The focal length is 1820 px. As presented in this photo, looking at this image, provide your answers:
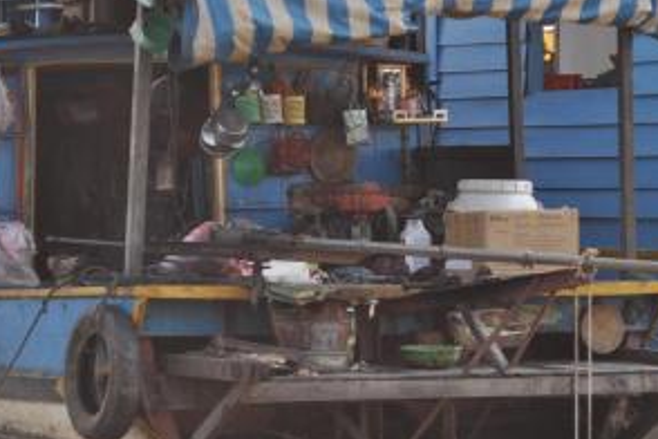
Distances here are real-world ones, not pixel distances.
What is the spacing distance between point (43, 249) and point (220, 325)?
2.55 m

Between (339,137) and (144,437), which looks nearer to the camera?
(144,437)

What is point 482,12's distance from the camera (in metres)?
10.3

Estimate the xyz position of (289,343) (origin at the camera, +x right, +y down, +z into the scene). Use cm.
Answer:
(-20, 64, 944)

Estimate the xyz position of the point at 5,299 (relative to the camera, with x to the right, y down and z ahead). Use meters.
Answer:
(-1.84, 0.45, 10.45)

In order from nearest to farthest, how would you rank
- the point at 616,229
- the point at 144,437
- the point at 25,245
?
the point at 144,437 → the point at 25,245 → the point at 616,229

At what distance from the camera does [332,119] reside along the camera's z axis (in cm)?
1174

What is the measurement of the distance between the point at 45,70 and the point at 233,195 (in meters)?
1.45

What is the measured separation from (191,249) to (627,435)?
2830 mm

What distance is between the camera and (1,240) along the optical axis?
11112 mm

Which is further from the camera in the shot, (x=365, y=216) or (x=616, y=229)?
(x=616, y=229)

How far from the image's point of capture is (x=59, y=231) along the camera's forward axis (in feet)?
38.8

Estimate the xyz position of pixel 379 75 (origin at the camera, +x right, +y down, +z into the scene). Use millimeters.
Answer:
(341, -977, 12305)

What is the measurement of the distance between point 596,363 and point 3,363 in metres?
3.40

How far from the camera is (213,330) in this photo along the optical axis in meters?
9.47

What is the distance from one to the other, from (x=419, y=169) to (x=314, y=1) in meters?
3.26

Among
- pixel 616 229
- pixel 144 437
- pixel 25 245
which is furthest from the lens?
pixel 616 229

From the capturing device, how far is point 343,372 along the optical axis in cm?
913

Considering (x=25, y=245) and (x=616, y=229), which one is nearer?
(x=25, y=245)

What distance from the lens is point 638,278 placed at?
12.0 metres

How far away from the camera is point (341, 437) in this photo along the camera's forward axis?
32.2ft

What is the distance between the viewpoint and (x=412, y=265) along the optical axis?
1103 centimetres

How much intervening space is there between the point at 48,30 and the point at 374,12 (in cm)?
238
